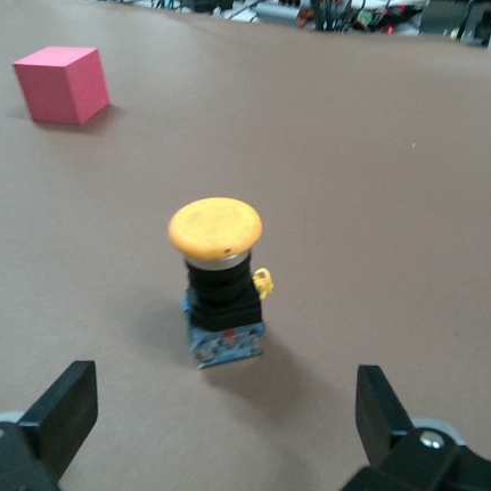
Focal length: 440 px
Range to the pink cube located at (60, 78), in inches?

16.2 in

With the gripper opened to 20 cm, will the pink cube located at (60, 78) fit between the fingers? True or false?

True

